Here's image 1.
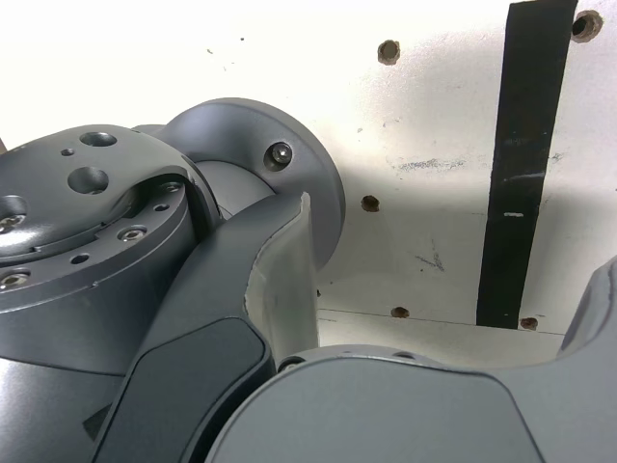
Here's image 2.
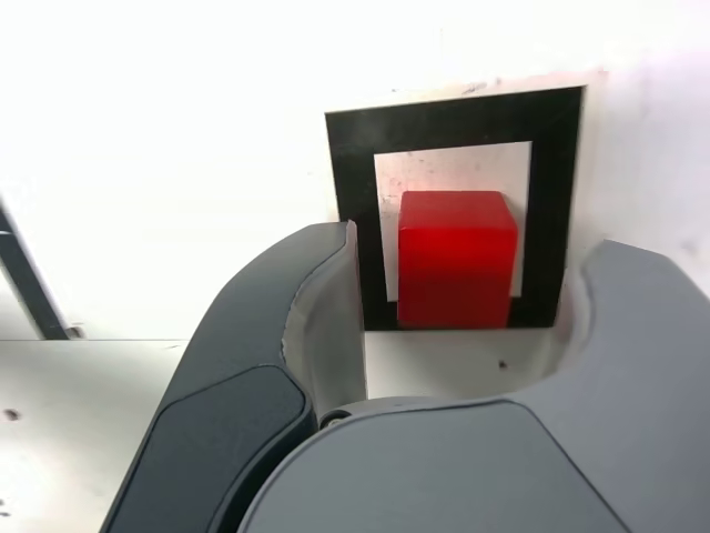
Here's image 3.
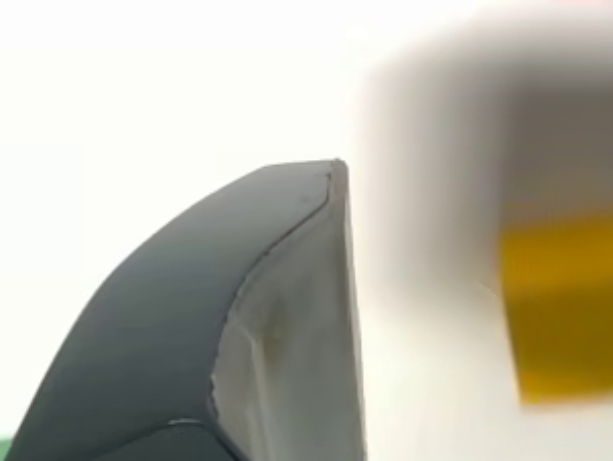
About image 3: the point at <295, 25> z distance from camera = 232 millimeters
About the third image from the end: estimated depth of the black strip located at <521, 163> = 152 millimeters
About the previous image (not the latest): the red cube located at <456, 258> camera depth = 150 millimeters
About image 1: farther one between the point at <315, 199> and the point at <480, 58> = The point at <315, 199>
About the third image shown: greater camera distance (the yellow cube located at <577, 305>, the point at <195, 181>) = The point at <195, 181>
